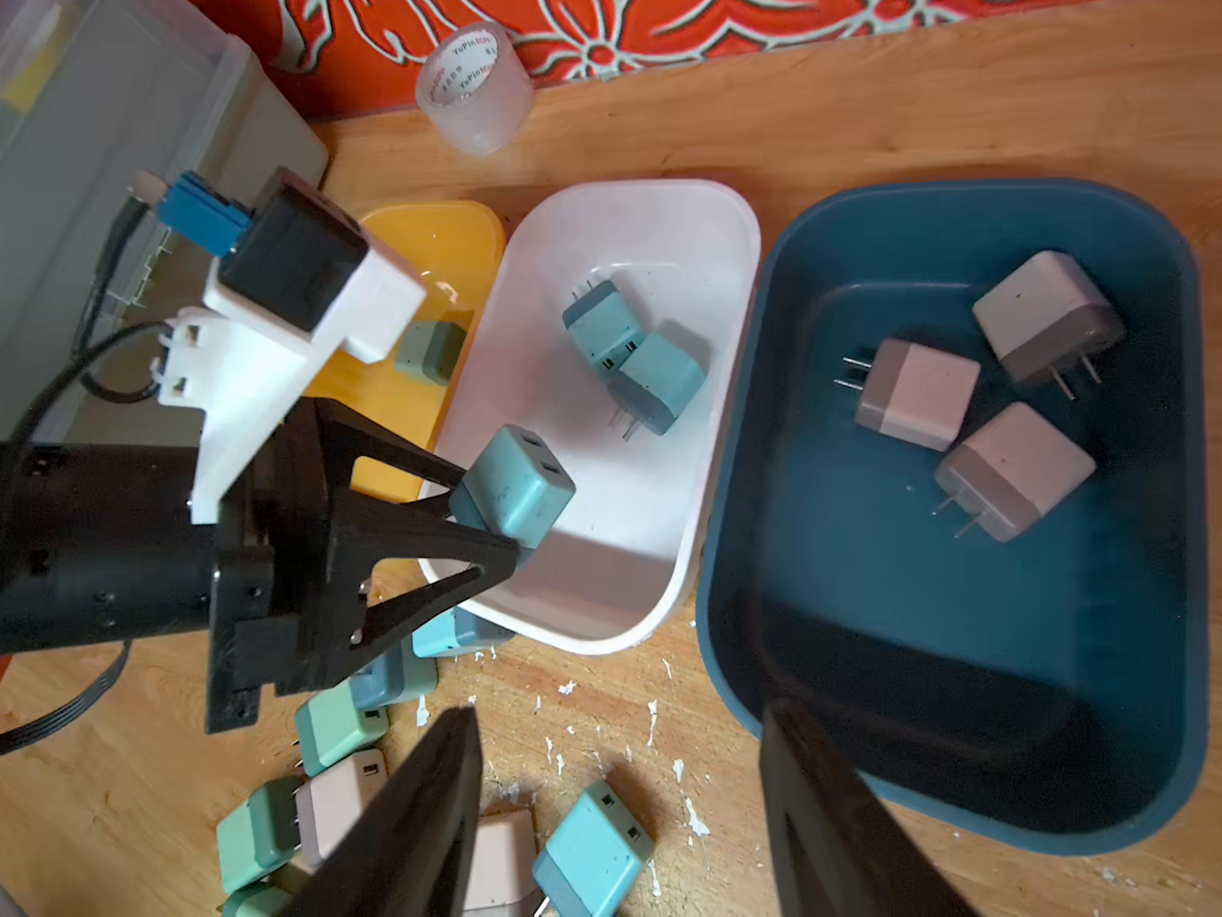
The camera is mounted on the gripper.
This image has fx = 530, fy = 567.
Find the distance between the dark blue tray at pixel (945, 627) and the yellow tray at pixel (444, 246). (in cm) Roughly is fine. Number only.

41

camera to the tape roll distance pls
(in cm) Roughly is fine. Number only.

50

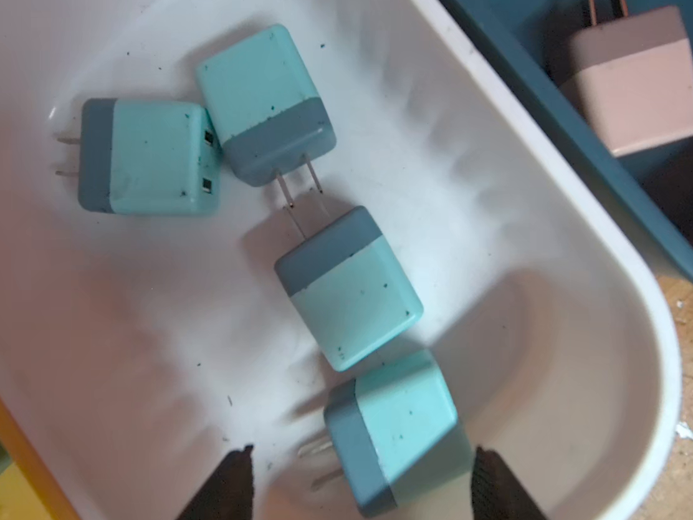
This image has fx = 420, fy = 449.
camera to the teal plug distance pls
(in cm) Roughly is fine. Number only.

15

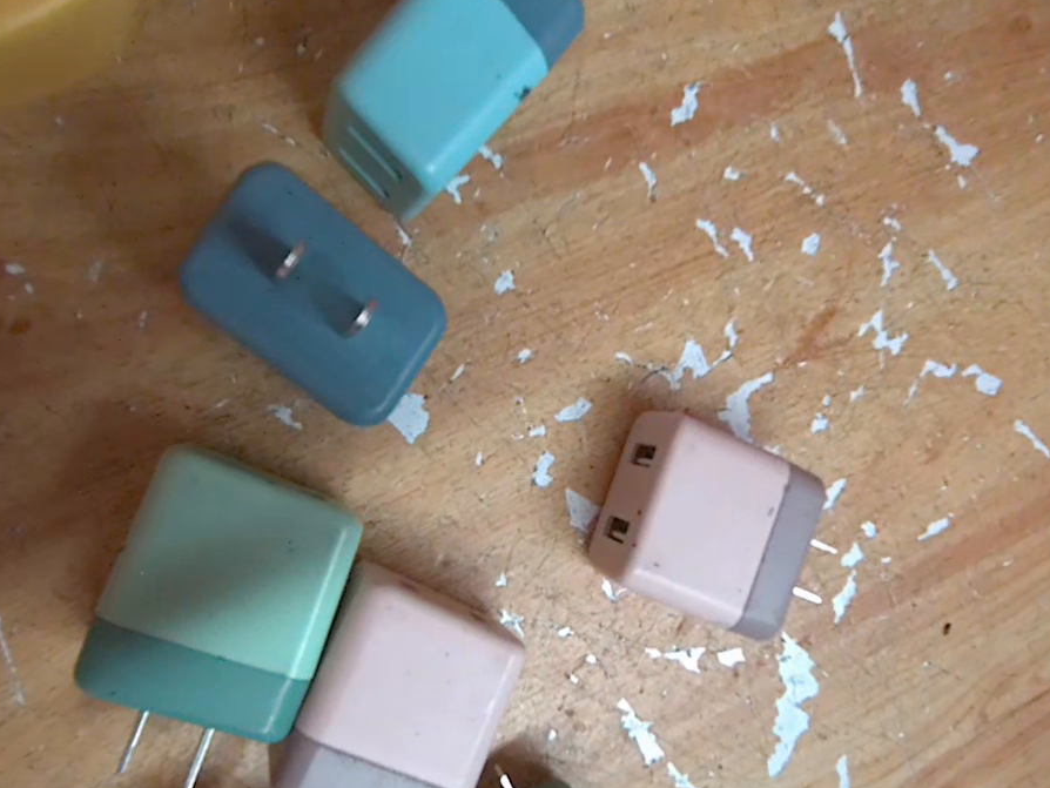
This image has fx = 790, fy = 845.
camera to the plugs distance pls
(in cm) Roughly is fine. Number only.

18

